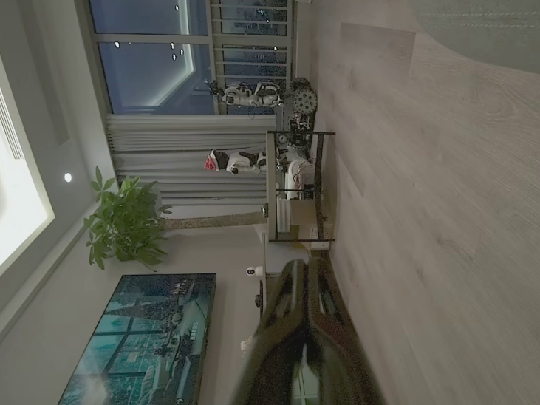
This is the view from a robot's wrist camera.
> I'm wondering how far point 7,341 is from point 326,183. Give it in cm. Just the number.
246.4
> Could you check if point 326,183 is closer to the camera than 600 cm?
Yes
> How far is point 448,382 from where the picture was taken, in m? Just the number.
0.952
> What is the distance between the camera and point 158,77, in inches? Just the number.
153.0
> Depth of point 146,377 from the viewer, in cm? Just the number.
217.9
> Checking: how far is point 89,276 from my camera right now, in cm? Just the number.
311.6
